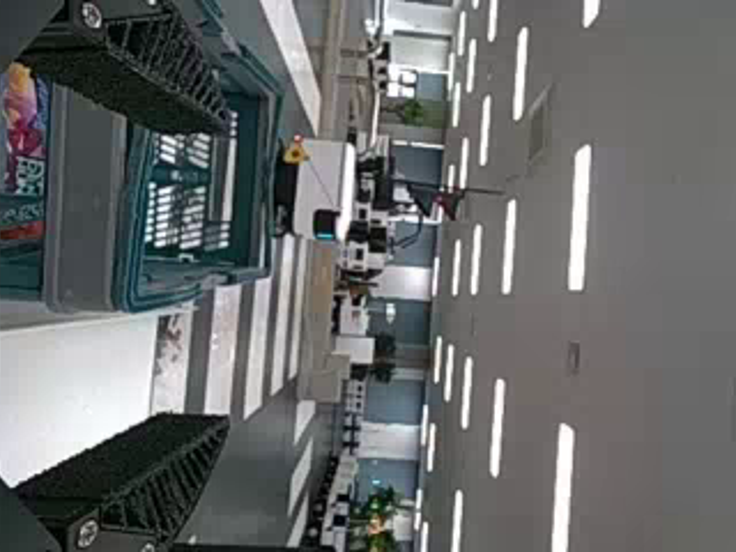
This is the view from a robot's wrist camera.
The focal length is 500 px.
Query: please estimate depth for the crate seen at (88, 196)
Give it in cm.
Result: 25.0 centimetres
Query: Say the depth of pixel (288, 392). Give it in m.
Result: 5.971 metres
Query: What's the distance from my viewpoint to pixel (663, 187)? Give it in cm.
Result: 293.7 centimetres
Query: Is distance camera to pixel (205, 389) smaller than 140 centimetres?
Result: Nope
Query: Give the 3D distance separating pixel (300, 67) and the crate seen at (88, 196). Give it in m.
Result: 5.234 metres
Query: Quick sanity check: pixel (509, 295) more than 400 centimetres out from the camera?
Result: Yep
